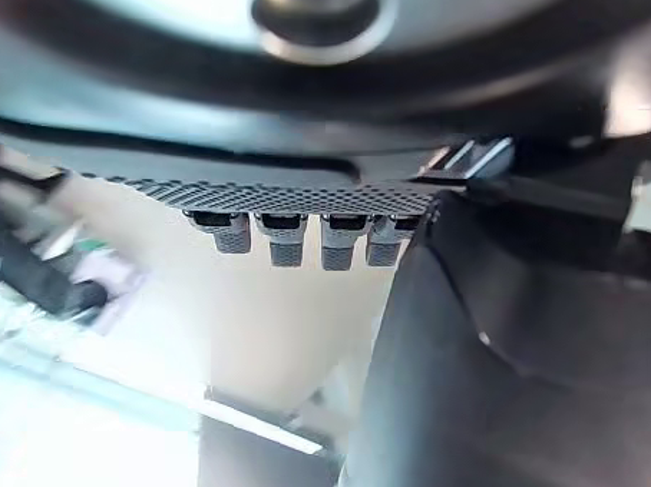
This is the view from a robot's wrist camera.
[request] What's the z-distance of point column 224, row 83 from the camera? Reply in plain English.
[reply] From the viewpoint of this photo, point column 224, row 83 is 46 mm away.
[request] Find the distance between point column 227, row 198 and the camera. Reply in plain English.
[reply] Point column 227, row 198 is at a depth of 81 mm.
[request] Depth check: which is nearer the camera, point column 481, row 2 or point column 366, row 202? Reply in plain English.
[reply] When point column 481, row 2 and point column 366, row 202 are compared by distance to the camera, the closer is point column 481, row 2.
[request] Has point column 340, row 119 got more than 30 mm of space between it and the camera? Return a boolean.
[reply] True
[request] At what distance from the camera does point column 330, row 56 appear? Reply in plain English.
[reply] Along the camera's viewing axis, point column 330, row 56 is 44 mm out.
[request] Estimate depth: point column 415, row 318. Reply in plain English.
[reply] The estimated depth of point column 415, row 318 from the camera is 60 mm.
